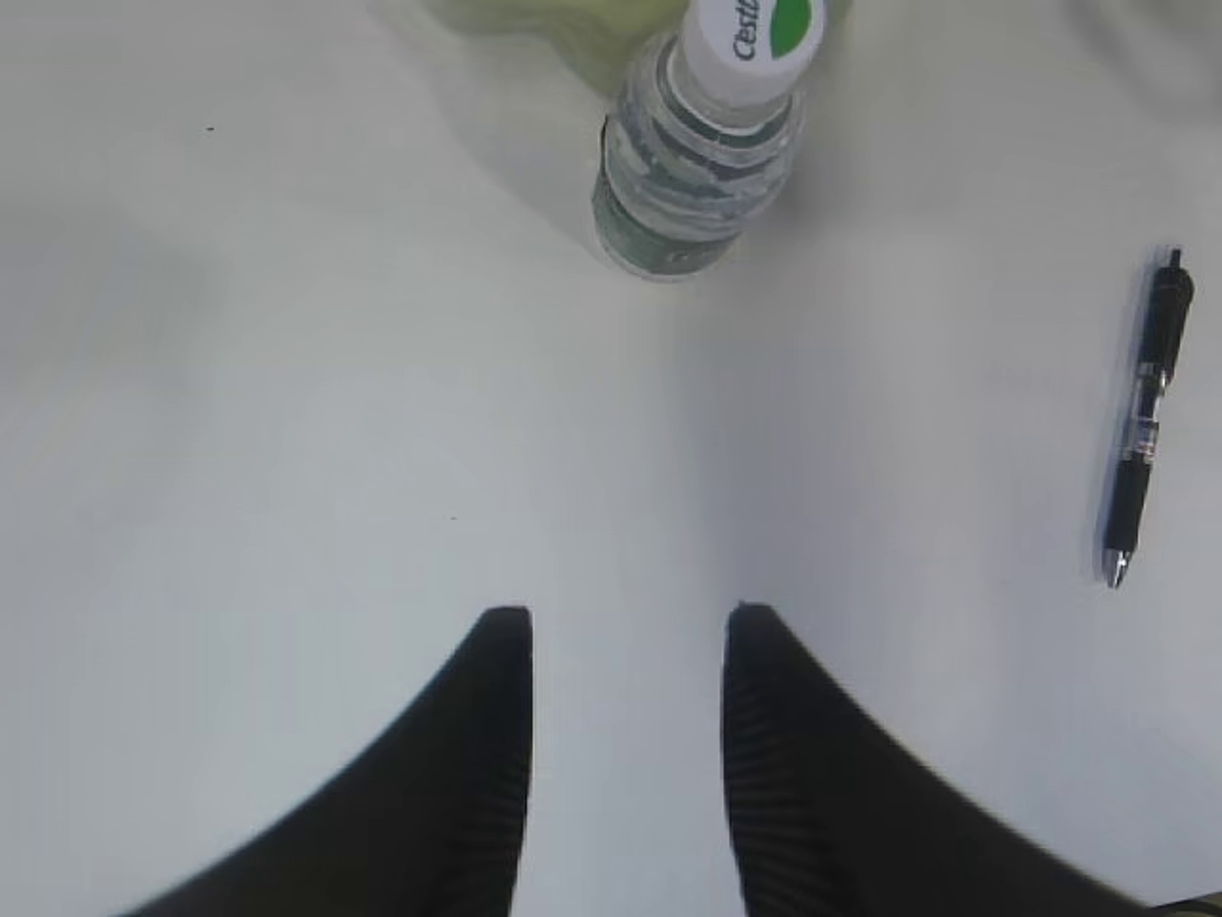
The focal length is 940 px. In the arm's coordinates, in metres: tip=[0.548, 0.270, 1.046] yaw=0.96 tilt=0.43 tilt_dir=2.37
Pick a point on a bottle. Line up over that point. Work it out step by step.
Bottle: pixel (701, 132)
Spot straight below the gripper: (571, 546)
Error right in the picture ≈ 0.030 m
Error up in the picture ≈ 0.123 m
Picture right, in the arm's axes = (cos(yaw), sin(yaw)) = (cos(0.96), sin(0.96)) = (0.574, 0.819)
Picture up, in the arm's axes = (-sin(yaw), cos(yaw)) = (-0.819, 0.574)
Move = error right × picture right + error up × picture up = 0.030 × (0.574, 0.819) + 0.123 × (-0.819, 0.574) = (-0.084, 0.095) m
New position = tip + move = (0.548, 0.270) + (-0.084, 0.095) = (0.464, 0.365) m
Length of the move = √((-0.084)² + 0.095²) = 0.127 m
Lined up to begin with (within 0.02 m)? 0.127 ≥ 0.02, so no
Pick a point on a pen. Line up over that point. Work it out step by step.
Pen: pixel (1173, 285)
Spot straight below the gripper: (571, 546)
Error right in the picture ≈ 0.255 m
Error up in the picture ≈ 0.113 m
Picture right, in the arm's axes = (cos(yaw), sin(yaw)) = (cos(0.96), sin(0.96)) = (0.574, 0.819)
Picture up, in the arm's axes = (-sin(yaw), cos(yaw)) = (-0.819, 0.574)
Move = error right × picture right + error up × picture up = 0.255 × (0.574, 0.819) + 0.113 × (-0.819, 0.574) = (0.054, 0.274) m
New position = tip + move = (0.548, 0.270) + (0.054, 0.274) = (0.602, 0.544) m
Length of the move = √(0.054² + 0.274²) = 0.279 m
Lined up to begin with (within 0.02 m)? 0.279 ≥ 0.02, so no
